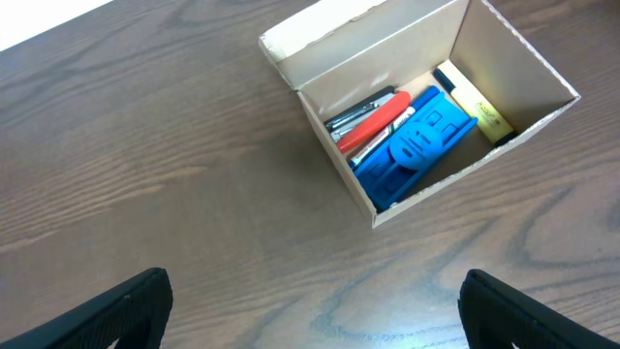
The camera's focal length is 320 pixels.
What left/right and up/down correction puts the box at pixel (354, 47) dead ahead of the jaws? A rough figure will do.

About 4 cm to the right and 5 cm up.

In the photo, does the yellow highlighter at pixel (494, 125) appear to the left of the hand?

nope

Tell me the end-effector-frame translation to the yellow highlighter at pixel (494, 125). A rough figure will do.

In the end effector's own frame, reaching the yellow highlighter at pixel (494, 125) takes a move of 20 cm to the right, 3 cm down and 26 cm forward.

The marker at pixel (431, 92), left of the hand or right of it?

The answer is right.

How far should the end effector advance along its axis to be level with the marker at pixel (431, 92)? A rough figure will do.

About 29 cm, forward only.

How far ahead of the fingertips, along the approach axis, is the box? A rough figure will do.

Approximately 24 cm.

